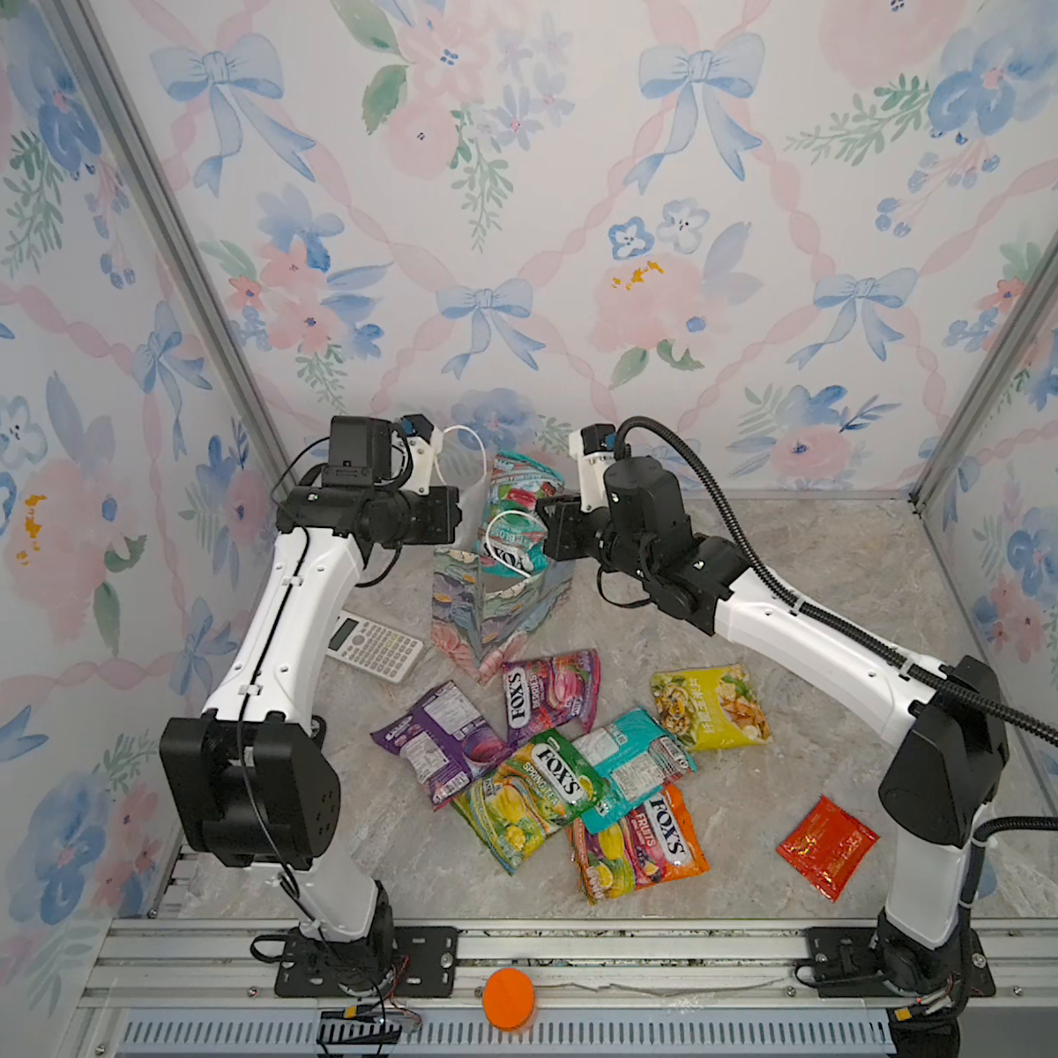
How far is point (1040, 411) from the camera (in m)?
0.971
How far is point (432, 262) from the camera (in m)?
0.937
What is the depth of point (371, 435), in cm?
64.4
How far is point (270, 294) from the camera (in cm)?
96.5
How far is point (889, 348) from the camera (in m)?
1.040
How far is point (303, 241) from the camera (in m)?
0.907
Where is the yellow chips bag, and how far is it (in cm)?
(714, 707), 94.1 cm
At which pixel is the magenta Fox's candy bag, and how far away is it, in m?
(555, 691), 0.927 m
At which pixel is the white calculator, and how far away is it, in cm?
(362, 644), 100.8 cm
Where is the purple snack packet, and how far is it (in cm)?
(445, 740), 89.1 cm
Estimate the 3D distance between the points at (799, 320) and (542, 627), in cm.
61.6
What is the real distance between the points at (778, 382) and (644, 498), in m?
0.623
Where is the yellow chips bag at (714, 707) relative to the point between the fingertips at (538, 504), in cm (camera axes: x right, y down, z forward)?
24.5, 27.7, 14.5
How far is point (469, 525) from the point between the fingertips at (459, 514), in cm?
3.9
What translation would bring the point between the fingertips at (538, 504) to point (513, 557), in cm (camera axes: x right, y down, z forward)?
-3.2, 6.4, 2.4
